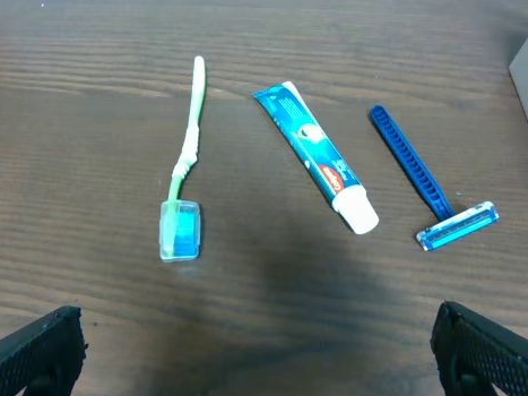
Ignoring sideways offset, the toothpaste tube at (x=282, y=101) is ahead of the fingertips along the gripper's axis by 201 mm.
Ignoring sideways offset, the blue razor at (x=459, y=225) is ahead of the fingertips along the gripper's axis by 114 mm.
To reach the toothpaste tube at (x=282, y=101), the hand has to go right.
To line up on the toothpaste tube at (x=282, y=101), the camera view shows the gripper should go up.
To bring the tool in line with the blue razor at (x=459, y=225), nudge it right.
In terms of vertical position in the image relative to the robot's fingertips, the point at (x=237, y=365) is further down.
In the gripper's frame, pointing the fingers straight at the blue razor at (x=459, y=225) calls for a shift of 124 mm right and 39 mm down.
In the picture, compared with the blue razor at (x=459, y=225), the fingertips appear lower.
